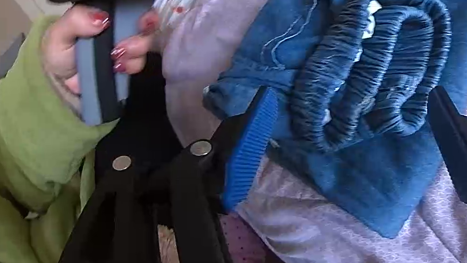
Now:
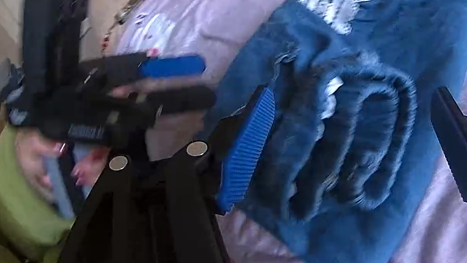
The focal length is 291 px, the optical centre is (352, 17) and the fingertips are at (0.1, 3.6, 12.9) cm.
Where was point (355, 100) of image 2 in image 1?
[394, 20]
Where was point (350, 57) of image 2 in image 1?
out of view
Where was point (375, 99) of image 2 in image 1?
[411, 26]
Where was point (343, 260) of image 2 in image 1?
[375, 193]
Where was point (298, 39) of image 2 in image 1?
out of view
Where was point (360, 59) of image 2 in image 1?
out of view
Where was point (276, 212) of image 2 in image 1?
[307, 140]
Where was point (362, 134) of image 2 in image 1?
[397, 61]
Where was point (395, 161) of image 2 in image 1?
[431, 86]
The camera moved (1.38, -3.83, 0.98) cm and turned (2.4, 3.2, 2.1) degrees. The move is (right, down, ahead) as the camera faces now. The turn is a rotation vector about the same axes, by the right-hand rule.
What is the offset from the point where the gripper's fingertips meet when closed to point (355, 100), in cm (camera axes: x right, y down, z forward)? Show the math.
Same point in image 1: (394, 20)
Lens distortion: small
With the camera's turn undone = (394, 20) rotated by (-2.4, -3.2, -2.1) degrees = (378, 31)
Shift in y = 31 − 100 = -69 px
Pixels from centre = 31 − 17 = 14 px
Depth = (focal length × move down − pixels from centre × move ahead) / shift = (291 × (-3.83) − 14 × 0.98) / (-69) = (-1114.53 − 13.72) / (-69) = -1128.25 / (-69) = 16.4 cm
Right of the camera ≈ 0.2 cm
Down from the camera ≈ 4.9 cm
Offset = (right, down, depth) − fingertips = (0.2, 4.9, 16.4) − (0.1, 3.6, 12.9) = (0.1, 1.3, 3.5) cm
Would closing now pinch that exact spot? no
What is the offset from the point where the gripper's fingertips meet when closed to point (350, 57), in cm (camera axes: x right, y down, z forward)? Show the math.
Same point in image 1: out of view, so can't triangulate
Depth ≈ 17.1 cm
Right of the camera = (x − centre x) × depth / focal length = (350 − 352) × 17.1 / 291 = -0.1 cm
Down from the camera = (y − centre y) × depth / focal length = (57 − 17) × 17.1 / 291 = 2.4 cm
Offset = (right, down, depth) − fingertips = (-0.1, 2.4, 17.1) − (0.1, 3.6, 12.9) = (-0.2, -1.2, 4.2) cm
Would closing now pinch that exact spot? no
